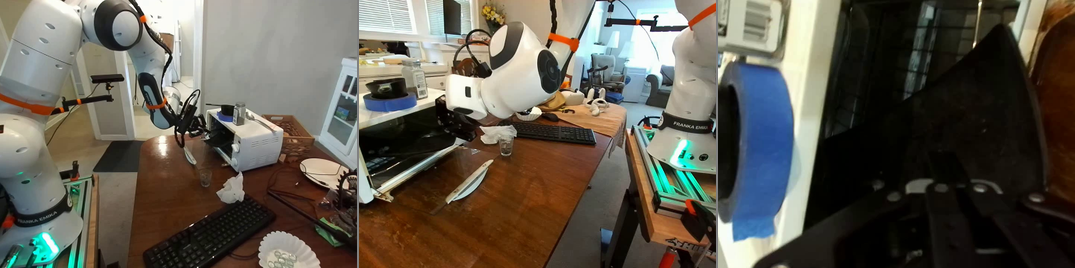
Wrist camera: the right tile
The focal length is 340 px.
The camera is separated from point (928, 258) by 8.9 centimeters.
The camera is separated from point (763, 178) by 18.4 centimeters.
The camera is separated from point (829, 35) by 18.5 centimeters.
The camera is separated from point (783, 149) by 18.7 centimeters.
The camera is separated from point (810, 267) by 8.6 centimeters.
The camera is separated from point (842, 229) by 10.0 centimeters.
